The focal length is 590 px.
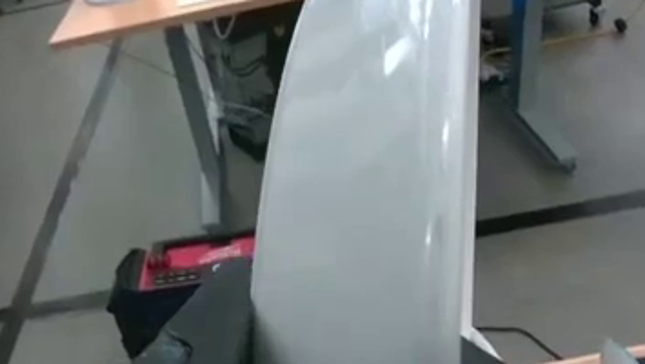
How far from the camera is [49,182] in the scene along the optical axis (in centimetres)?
233.5

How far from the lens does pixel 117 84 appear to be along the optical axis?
9.938ft

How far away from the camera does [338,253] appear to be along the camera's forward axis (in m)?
0.075

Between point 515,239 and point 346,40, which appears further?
point 515,239

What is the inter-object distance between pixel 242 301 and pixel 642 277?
5.996ft

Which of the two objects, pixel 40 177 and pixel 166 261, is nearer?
pixel 166 261

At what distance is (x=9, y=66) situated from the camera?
11.388 ft

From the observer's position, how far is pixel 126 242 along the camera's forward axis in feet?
6.487

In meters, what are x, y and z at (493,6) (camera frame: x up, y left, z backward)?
(0.825, -0.789, -2.895)

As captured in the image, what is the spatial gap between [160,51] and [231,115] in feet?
4.106

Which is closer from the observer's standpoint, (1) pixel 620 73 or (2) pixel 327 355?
(2) pixel 327 355

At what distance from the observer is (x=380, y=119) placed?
0.252ft

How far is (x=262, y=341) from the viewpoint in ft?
0.265

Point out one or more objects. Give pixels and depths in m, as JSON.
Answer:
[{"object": "round glossy plate", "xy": [369, 175], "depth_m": 0.075}]

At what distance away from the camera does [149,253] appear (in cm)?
133.3

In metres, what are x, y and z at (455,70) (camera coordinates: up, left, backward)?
(0.014, -0.016, -0.074)

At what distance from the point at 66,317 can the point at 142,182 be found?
0.683 m
